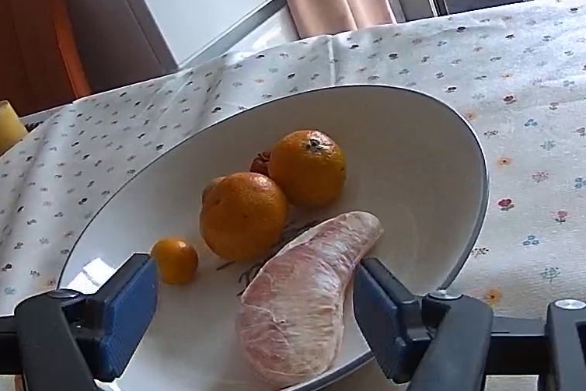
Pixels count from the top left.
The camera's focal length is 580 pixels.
How far is it from the plate near (414, 157) over to the tan round fruit near (242, 206) (centimeters)? Just the number.
8.3

Quick check: the tan round fruit near (242, 206) wider than 6 cm?
No

How far back from the lens is the brown round fruit near (306, 160) (centimeters)? Just the number.
27.3

How far into the scene is the plate, counting from the camera (centimeters)? Just the number.
26.3

Report the depth value at the tan round fruit near (242, 206). Give it in centimeters. Just the number.
25.9

